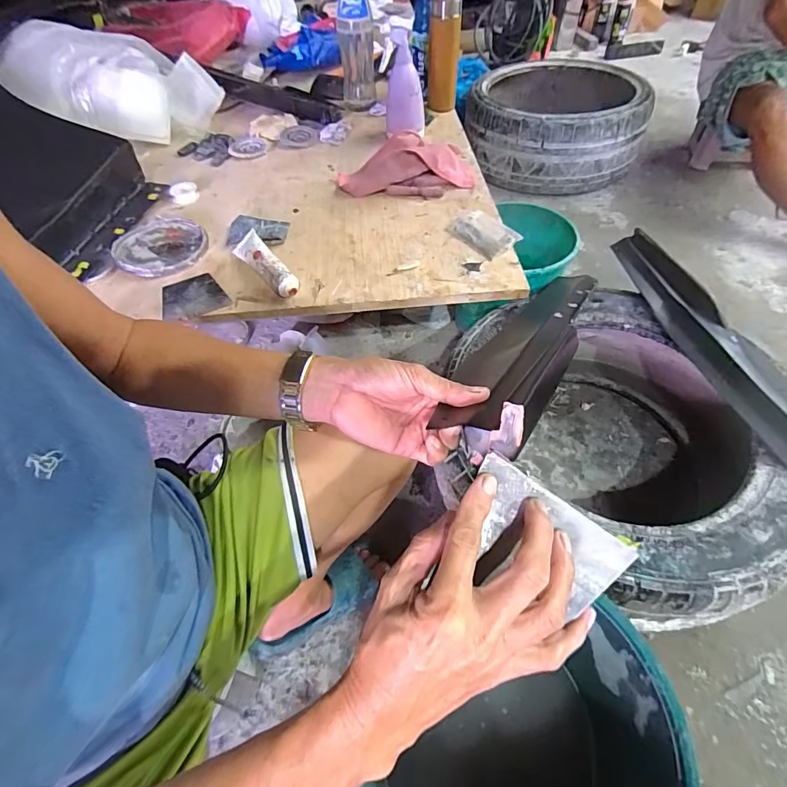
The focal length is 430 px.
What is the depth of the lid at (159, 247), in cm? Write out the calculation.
Opposite edges: (116, 266), (204, 230)
Real size: about 16.4 cm
Size in pixels = sqrt((204 - 116)^2 + (266 - 230)^2) = 95 px
Distance from the camera = focal length * real size / size in pixels = 430 * 16.4 / 95 = 74.2 cm
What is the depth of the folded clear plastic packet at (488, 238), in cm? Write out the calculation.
Opposite edges: (458, 215), (508, 249)
Real size: about 10.3 cm
Size in pixels = sqrt((508 - 458)^2 + (249 - 215)^2) = 60 px
Distance from the camera = focal length * real size / size in pixels = 430 * 10.3 / 60 = 73.8 cm
